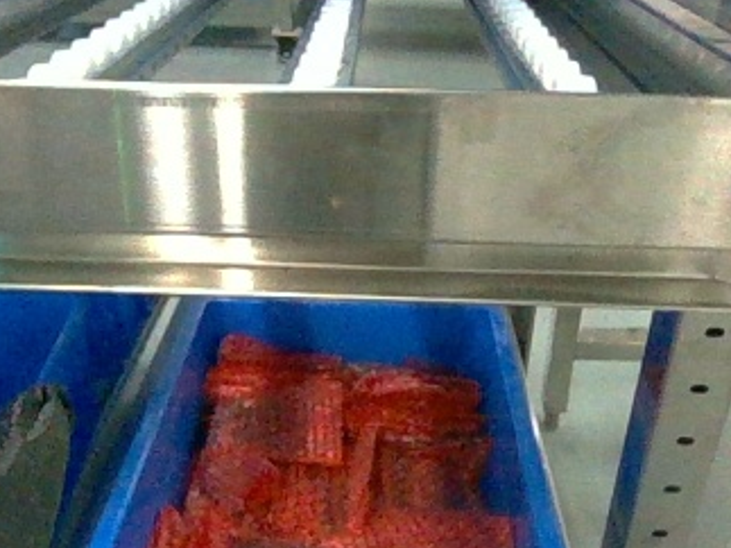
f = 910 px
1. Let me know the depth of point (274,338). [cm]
About 105.5 centimetres
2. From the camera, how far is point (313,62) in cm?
About 54.9 centimetres
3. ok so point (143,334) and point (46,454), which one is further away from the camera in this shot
Point (143,334)
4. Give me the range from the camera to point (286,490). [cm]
About 85.8 centimetres
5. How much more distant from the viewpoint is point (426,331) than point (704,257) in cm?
About 63.5 centimetres
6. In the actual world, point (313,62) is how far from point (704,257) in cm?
About 25.7 centimetres
